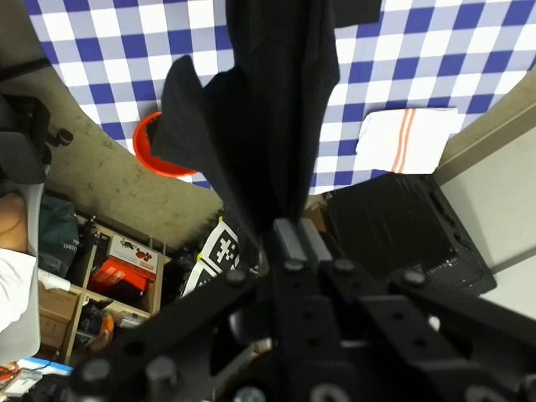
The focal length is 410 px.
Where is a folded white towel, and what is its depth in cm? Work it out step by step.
Pixel: (403, 139)
Edge pixels: (358, 140), (448, 140)
Span in pixels = 448 − 358 = 90 px
Actual span ≈ 19.4 cm
Distance = focal length × actual span ÷ span in pixels = 410 × 19.4 ÷ 90 = 88.4 cm
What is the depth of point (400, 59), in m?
0.76
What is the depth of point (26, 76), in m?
1.70
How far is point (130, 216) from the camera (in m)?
2.33
